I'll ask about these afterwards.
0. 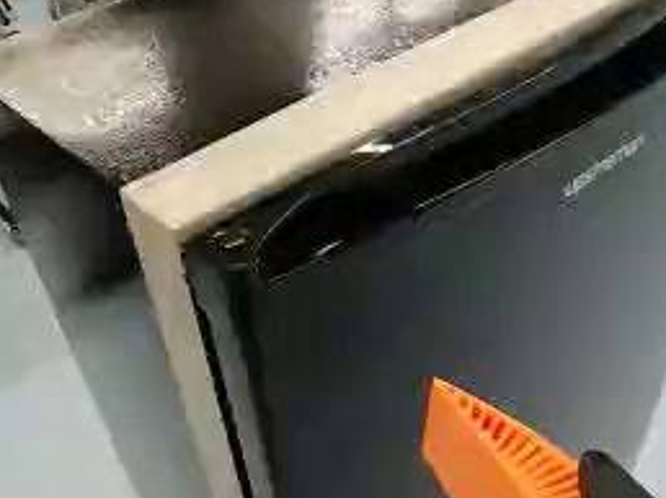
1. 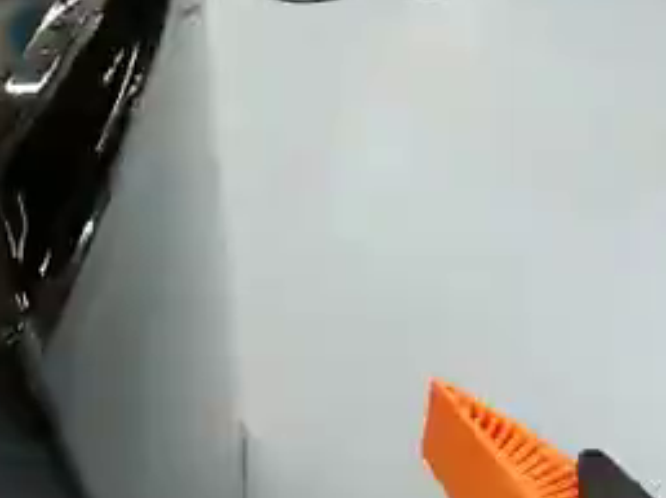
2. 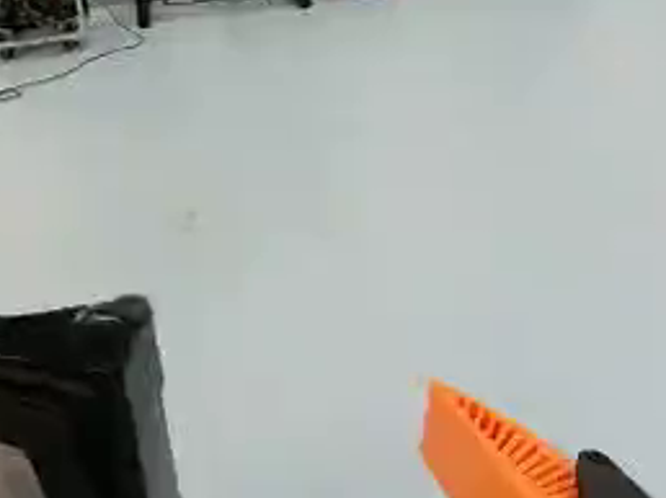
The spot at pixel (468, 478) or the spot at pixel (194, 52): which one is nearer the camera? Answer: spot at pixel (468, 478)
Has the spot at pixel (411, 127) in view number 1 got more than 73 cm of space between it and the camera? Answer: Yep
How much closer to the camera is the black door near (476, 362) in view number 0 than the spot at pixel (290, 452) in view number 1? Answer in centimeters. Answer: 51.9
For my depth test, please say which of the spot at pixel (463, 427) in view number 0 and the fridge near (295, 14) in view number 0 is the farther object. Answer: fridge near (295, 14) in view number 0
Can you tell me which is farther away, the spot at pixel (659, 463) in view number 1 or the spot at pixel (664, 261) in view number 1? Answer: spot at pixel (664, 261) in view number 1
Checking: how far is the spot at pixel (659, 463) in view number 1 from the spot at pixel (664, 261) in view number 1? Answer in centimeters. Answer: 45.5
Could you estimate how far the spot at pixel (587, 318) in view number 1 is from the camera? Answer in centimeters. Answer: 118.6
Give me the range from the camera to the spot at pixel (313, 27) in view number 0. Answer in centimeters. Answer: 41.1
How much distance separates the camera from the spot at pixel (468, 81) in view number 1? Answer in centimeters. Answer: 180.3
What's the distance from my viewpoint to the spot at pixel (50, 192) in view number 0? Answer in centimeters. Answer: 37.0
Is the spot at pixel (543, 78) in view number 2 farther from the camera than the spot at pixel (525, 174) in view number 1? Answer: Yep
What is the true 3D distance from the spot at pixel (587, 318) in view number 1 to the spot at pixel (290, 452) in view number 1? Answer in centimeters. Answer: 59.2
